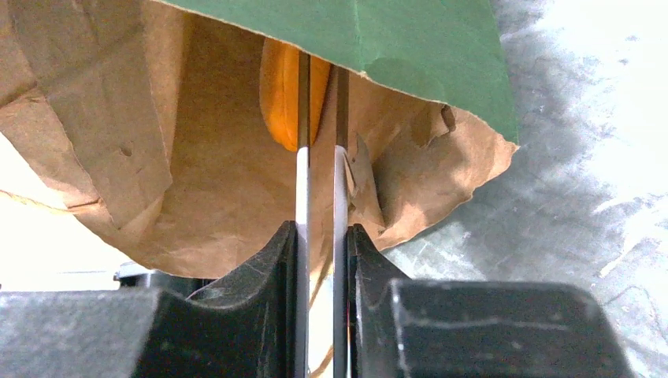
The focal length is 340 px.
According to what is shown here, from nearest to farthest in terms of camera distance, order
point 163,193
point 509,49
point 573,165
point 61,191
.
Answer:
point 573,165
point 509,49
point 61,191
point 163,193

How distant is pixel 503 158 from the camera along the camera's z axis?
133mm

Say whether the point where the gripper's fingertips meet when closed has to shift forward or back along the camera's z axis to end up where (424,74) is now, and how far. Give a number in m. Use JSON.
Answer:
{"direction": "back", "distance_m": 0.052}

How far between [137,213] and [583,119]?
0.225 metres

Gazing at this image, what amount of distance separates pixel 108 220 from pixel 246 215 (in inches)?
3.39

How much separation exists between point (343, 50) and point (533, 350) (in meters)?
0.079

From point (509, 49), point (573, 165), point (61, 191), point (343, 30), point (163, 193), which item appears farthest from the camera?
point (163, 193)

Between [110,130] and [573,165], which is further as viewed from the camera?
[110,130]

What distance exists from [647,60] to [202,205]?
0.791ft

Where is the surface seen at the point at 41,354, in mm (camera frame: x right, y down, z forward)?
(-26, 15, 30)

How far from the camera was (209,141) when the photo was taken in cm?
24.9

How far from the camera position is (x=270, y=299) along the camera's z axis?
74mm

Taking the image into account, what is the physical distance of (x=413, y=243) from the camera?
18.7cm

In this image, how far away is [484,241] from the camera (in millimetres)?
145

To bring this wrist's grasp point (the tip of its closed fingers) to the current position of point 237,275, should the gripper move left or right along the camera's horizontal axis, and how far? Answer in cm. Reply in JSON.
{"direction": "left", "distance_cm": 2.1}

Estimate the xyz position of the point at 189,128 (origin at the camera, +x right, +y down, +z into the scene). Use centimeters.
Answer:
(-10.7, -4.2, 24.1)

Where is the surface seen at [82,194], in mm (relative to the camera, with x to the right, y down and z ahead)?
(-130, 3, 171)

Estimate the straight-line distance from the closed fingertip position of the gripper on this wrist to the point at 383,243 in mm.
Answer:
56

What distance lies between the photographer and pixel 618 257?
10.2 cm

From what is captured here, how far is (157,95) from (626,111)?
0.193 meters

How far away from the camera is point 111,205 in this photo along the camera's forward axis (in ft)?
0.604

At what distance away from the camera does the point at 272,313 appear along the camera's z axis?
0.075m

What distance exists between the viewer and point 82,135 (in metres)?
0.150

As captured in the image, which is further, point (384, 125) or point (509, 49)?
point (384, 125)

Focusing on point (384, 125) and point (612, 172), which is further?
point (384, 125)

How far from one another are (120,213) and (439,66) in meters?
0.186

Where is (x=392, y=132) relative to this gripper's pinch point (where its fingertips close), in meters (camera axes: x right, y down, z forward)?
(0.036, -0.050, 0.048)
